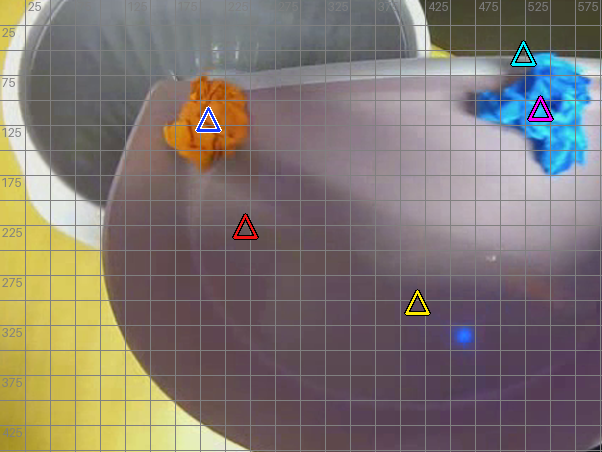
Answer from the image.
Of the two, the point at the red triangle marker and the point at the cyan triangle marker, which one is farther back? the point at the cyan triangle marker
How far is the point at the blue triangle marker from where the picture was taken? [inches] approx. 6.7 inches
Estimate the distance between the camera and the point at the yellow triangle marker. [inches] approx. 6.0 inches
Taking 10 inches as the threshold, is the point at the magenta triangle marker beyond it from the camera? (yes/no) no
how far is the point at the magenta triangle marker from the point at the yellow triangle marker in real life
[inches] approx. 3.5 inches
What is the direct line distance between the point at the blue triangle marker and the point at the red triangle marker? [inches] approx. 1.9 inches
